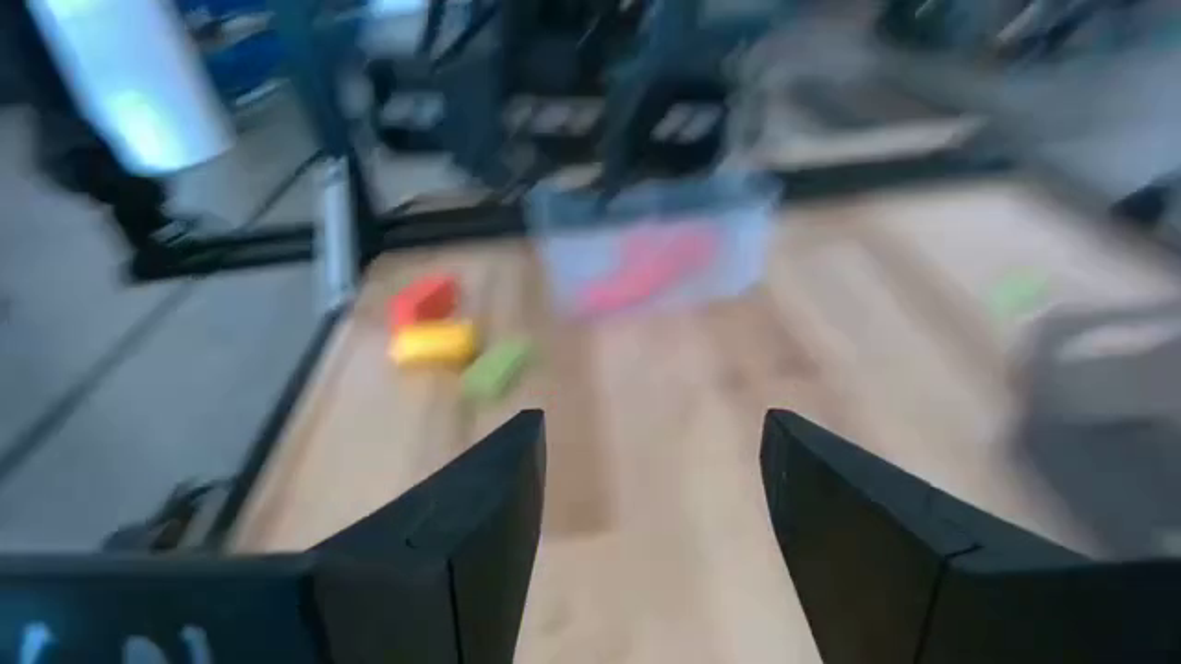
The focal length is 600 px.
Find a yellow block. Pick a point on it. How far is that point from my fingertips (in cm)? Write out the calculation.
Where the fingertips would meet: pixel (655, 437), depth ≈ 10.9 cm
Yellow block: pixel (436, 342), depth ≈ 47.4 cm
Forward = object depth − fingertip depth = 47.4 − 10.9 = 36.5 cm
Right of the fingertips ≈ -13.8 cm
Down from the fingertips ≈ -1.3 cm
Straight-line distance = √(forward² + right² + down²) = √(36.5² + (-13.8)² + (-1.3)²) = 39.0 cm
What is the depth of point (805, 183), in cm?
67.3
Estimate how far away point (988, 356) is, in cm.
42.8
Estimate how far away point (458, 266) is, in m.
0.632
